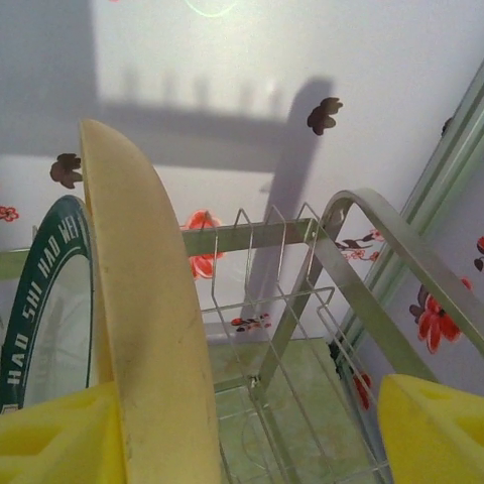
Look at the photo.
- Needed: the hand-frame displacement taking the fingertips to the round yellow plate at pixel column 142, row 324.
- 1.0in left / 0.7in up / 0.1in forward
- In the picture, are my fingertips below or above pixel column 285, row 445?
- above
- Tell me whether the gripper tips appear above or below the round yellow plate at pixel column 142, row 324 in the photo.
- below
